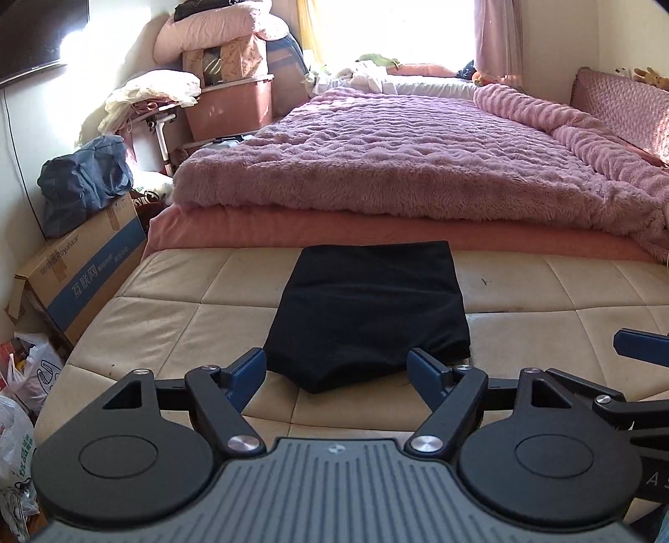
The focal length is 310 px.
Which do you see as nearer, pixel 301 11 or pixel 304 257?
pixel 304 257

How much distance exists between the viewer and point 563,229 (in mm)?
540

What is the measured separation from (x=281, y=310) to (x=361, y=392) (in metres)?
0.144

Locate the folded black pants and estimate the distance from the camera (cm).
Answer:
(368, 309), 38.8 cm

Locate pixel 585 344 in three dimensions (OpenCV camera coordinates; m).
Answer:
(0.352, 0.092, 0.324)

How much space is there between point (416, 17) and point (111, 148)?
2320mm

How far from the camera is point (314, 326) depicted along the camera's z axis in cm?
36.9

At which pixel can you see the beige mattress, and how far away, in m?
(564, 292), 0.407 m

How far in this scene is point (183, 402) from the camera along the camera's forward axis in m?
0.085

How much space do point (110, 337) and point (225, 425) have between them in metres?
0.490

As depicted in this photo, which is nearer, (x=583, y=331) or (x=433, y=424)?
(x=433, y=424)

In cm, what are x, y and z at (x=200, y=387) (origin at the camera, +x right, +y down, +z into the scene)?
(-4.0, 3.2, 8.3)

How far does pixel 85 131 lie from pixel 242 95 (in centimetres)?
97.0

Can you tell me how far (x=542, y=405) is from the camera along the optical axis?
0.075 m

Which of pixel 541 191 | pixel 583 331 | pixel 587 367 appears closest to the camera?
pixel 587 367

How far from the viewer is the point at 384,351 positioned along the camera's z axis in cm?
33.5

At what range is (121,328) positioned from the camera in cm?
42.5

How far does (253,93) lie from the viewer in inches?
63.40

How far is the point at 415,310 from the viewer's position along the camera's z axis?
0.375 meters
